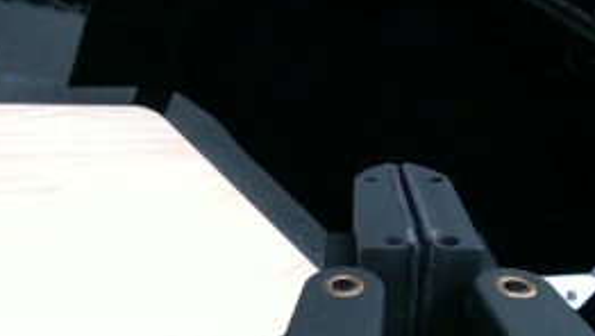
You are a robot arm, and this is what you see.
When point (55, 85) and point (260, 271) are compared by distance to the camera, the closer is point (260, 271).
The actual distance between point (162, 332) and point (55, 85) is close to 169 cm.
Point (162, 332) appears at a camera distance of 34 cm.
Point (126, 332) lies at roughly 32 cm from the camera.
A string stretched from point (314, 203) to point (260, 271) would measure 106 cm.
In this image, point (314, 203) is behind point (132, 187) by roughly 104 cm.
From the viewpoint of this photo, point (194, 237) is 43 cm away.
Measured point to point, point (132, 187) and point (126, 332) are 15 cm apart.
